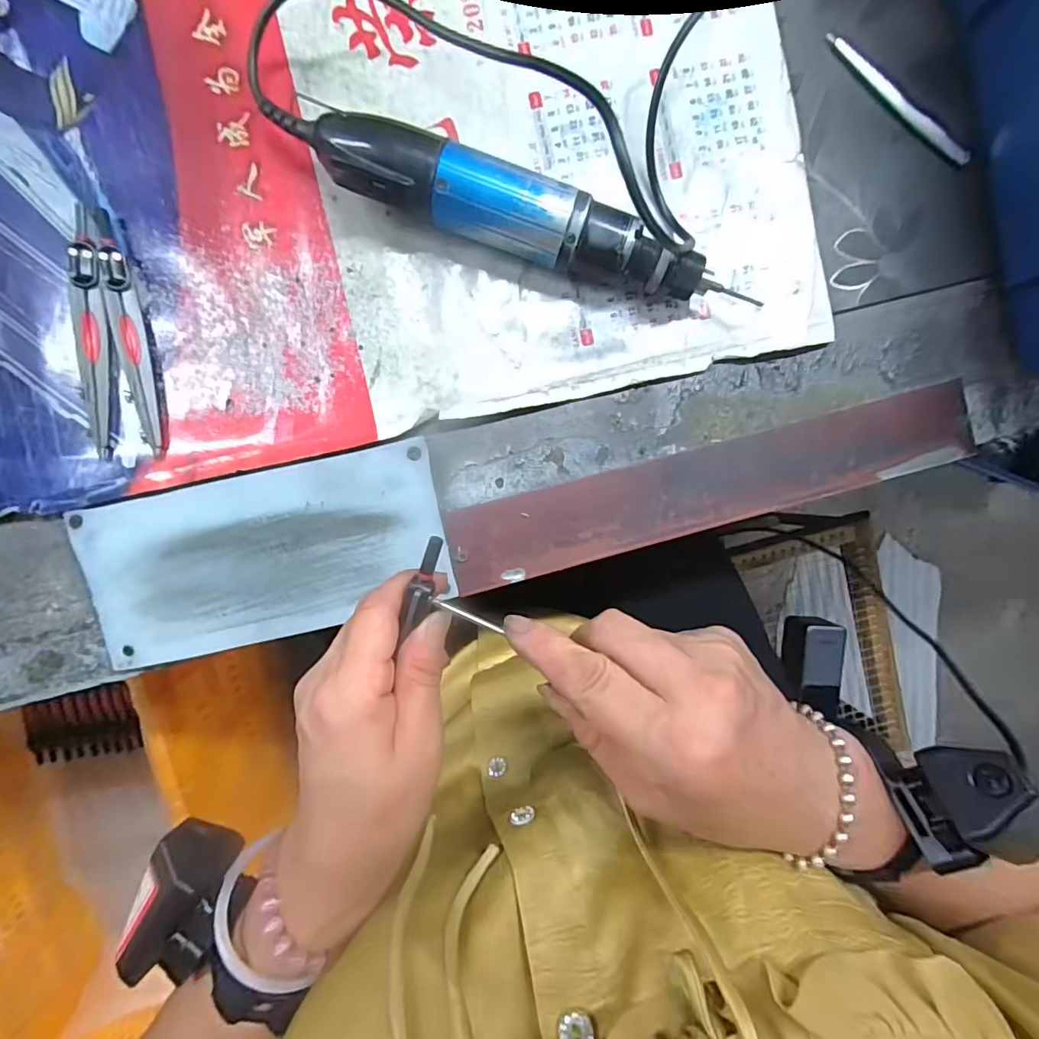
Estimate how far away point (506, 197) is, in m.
0.261
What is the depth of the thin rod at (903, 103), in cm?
30.3
